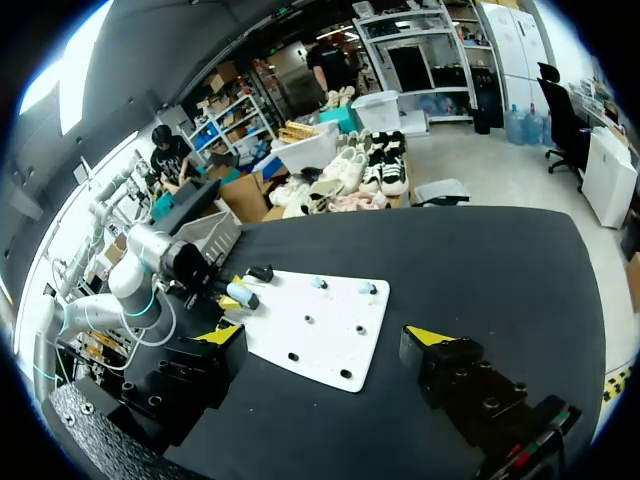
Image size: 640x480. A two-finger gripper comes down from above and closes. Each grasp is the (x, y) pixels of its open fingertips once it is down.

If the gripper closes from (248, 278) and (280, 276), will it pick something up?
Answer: Yes

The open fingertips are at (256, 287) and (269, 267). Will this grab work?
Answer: Yes

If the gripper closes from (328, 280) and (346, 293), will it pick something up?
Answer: No

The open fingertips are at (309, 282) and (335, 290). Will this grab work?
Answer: Yes

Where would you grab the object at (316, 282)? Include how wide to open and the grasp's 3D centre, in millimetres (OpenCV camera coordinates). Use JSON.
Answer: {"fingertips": [[312, 294], [332, 279]], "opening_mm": 39, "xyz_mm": [-3, 55, 321]}

